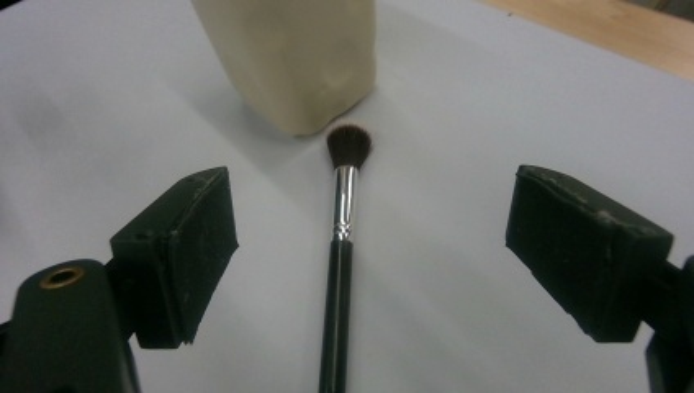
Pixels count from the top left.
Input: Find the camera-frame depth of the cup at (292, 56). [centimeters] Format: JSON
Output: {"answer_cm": 17.9}
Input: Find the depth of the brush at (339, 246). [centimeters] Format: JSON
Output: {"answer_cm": 18.0}
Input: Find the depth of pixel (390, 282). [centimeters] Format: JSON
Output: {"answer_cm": 17.7}
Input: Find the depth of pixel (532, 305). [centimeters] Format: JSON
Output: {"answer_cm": 16.4}
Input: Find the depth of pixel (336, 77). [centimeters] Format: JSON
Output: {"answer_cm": 20.4}
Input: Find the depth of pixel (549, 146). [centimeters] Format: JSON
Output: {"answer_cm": 21.1}
